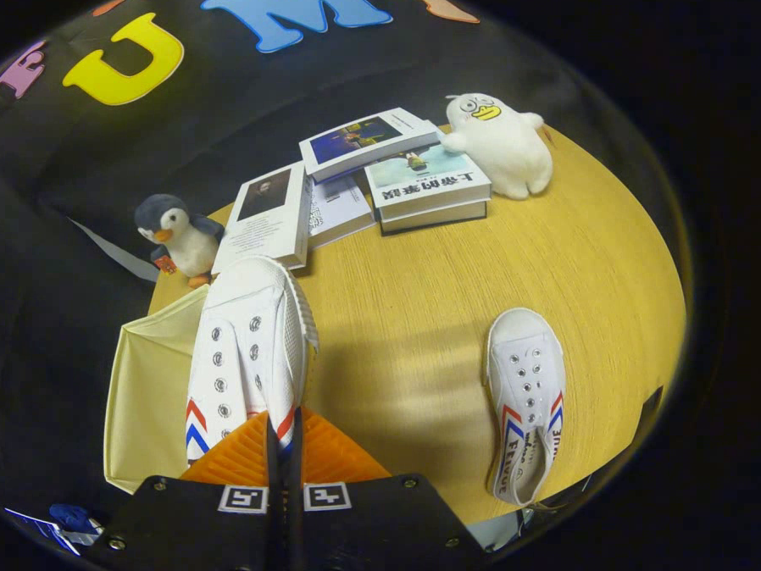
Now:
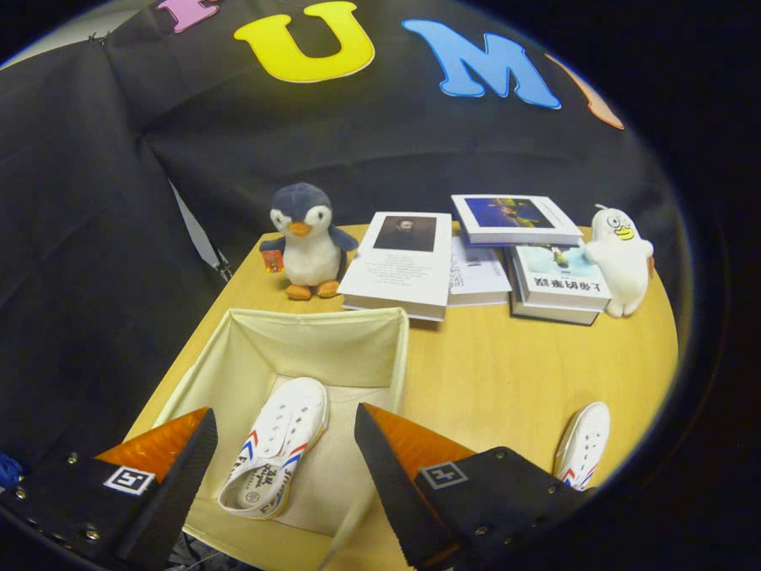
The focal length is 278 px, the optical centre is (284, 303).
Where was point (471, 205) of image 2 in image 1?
[315, 145]
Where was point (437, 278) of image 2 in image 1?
[287, 228]
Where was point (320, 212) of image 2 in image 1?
[171, 215]
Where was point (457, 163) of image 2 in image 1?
[302, 108]
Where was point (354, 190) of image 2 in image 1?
[225, 171]
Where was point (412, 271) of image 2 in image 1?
[266, 231]
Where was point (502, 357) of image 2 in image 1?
[380, 281]
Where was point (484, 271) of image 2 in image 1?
[342, 202]
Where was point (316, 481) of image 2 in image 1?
hidden
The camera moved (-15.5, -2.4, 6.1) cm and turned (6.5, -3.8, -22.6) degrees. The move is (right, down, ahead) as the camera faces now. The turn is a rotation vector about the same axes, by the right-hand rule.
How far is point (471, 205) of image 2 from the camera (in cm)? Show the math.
Same point in image 1: (315, 145)
Lens distortion: too large to triangulate
Depth ~ 42.3 cm
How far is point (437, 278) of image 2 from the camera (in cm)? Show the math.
Same point in image 1: (287, 228)
Lens distortion: too large to triangulate
Depth ~ 36.4 cm
